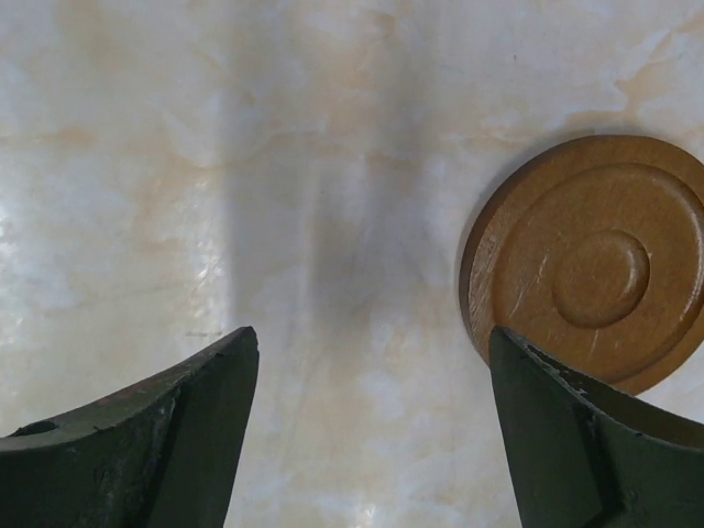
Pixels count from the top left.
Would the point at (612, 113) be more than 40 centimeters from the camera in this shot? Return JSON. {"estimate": false}
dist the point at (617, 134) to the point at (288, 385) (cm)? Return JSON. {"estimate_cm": 15.8}
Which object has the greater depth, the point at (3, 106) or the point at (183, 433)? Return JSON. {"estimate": "point at (3, 106)"}
